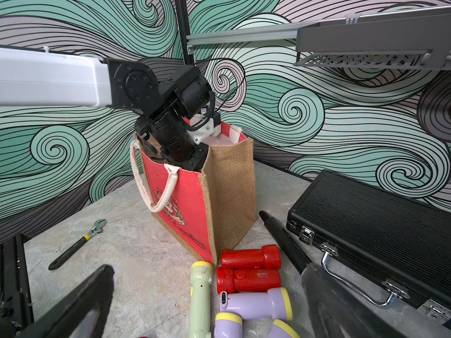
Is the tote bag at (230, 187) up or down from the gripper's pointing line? Down.
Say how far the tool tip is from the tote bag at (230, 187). 32.4 centimeters.
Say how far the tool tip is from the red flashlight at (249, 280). 32.4 centimeters.
